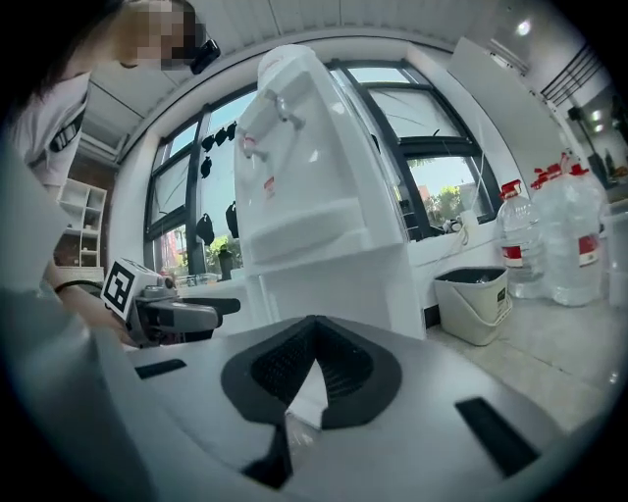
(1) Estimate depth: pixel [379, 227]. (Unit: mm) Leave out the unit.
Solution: 134
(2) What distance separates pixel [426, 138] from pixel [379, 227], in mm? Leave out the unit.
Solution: 1328
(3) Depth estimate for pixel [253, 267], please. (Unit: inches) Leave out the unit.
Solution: 10.2
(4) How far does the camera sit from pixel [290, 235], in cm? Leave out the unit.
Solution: 17.1
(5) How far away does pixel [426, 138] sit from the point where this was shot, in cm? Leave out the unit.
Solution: 83.2
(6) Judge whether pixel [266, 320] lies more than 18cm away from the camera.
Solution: Yes.
